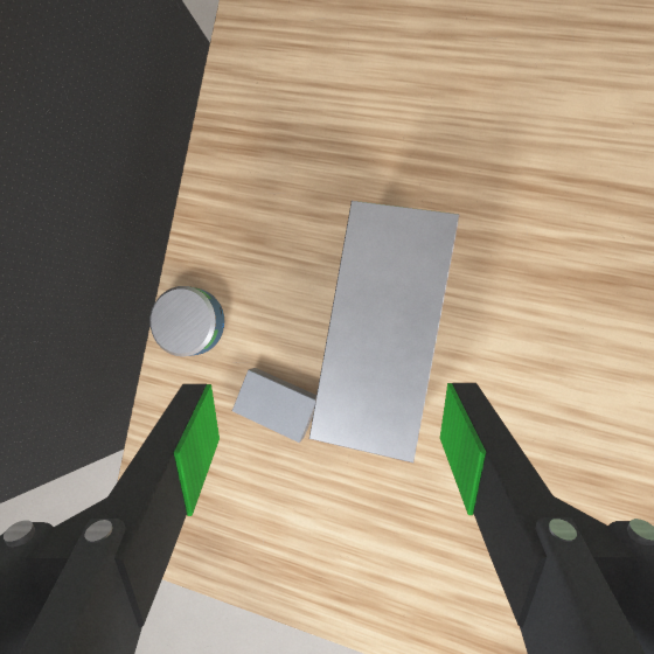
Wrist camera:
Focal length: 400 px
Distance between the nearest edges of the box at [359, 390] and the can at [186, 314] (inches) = 6.0 in
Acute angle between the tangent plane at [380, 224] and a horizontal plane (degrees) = 0°
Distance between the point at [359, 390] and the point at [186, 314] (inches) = 9.7 in
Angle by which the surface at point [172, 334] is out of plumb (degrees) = 90°
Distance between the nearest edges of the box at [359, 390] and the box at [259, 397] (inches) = 0.7 in
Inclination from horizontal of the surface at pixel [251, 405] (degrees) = 0°
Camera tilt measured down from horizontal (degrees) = 80°
